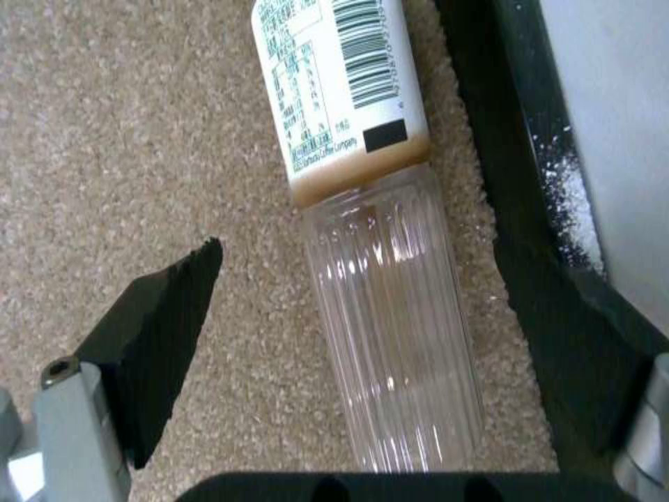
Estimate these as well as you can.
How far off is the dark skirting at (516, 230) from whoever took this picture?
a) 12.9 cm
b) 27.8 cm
a
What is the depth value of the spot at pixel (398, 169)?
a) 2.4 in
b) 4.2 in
b
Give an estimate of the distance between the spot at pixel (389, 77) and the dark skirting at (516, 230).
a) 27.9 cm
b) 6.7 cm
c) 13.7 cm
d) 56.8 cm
b
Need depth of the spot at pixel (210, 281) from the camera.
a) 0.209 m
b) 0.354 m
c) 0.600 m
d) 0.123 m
d
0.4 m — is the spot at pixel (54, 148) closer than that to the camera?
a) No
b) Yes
b
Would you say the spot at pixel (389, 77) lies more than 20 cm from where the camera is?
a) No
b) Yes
a
